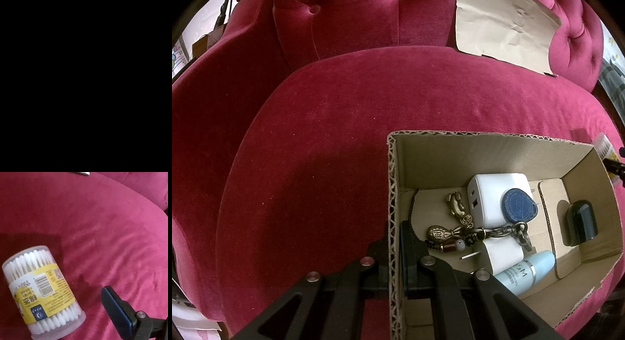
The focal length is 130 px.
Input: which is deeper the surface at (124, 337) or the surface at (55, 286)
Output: The surface at (55, 286)
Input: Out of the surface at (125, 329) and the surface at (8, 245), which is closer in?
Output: The surface at (125, 329)
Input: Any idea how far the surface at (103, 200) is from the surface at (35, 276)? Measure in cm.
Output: 22.5 centimeters
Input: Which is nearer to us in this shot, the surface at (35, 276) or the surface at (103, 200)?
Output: The surface at (35, 276)
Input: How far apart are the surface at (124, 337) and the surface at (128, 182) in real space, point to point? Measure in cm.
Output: 41.9 centimeters
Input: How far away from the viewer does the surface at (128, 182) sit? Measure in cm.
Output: 35.5 centimeters
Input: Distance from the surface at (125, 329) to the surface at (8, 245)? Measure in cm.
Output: 16.3 centimeters
